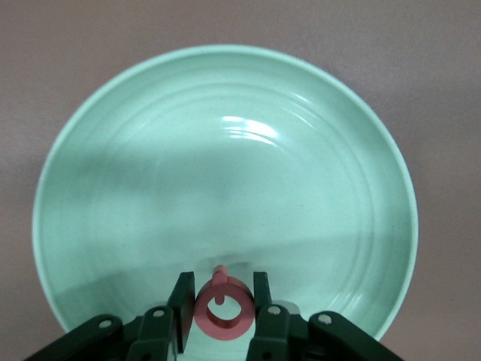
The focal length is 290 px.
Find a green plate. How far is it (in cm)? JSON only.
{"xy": [90, 150], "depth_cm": 15.6}
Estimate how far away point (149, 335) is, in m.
0.099
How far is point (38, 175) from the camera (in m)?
0.170
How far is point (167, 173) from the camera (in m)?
0.165
